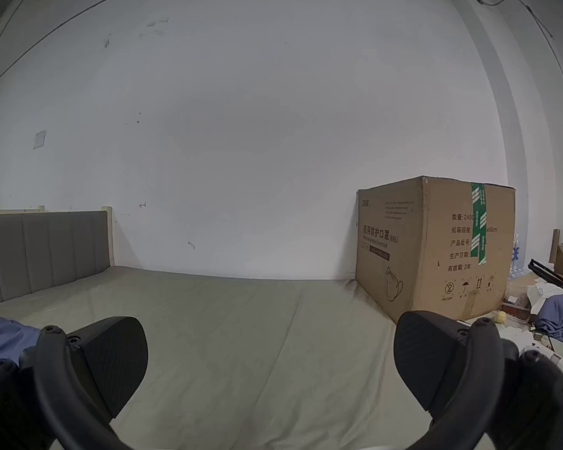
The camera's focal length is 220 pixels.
Would you say the spot at pixel 104,263 sits under 300 centimeters away from the camera? Answer: Yes.
When you look at this photo, can you tell me which of the two, the spot at pixel 202,141 or the spot at pixel 262,393, is positioned farther away from the camera that took it? Answer: The spot at pixel 202,141.
Compared with the spot at pixel 95,169, is the spot at pixel 172,375 farther from the camera? Answer: No.
Between the spot at pixel 202,141 and the spot at pixel 348,163, how far is it? Answer: Approx. 83.9 centimeters.
What is the distance between the camera and the spot at pixel 348,163? Answer: Approx. 117.8 centimeters.
What's the distance to the spot at pixel 332,154 from the camera position? Answer: Approx. 117.5 centimeters.
What is the true 3D distance from the spot at pixel 95,169 to the spot at pixel 172,375? Answer: Approx. 149.0 centimeters.
